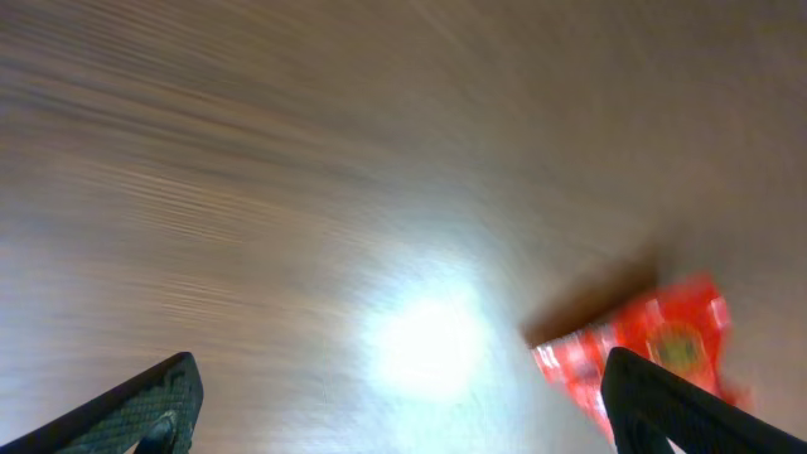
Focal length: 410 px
Question: Tell me how far into the scene the red crinkly plastic snack packet sits, measured from the camera.
[1] 11.9 cm [2] 24.7 cm
Answer: 2

Question: How far apart sideways are the gripper tips and the red crinkly plastic snack packet, and in what direction?
[1] left 16.3 cm [2] right 16.3 cm
Answer: 2

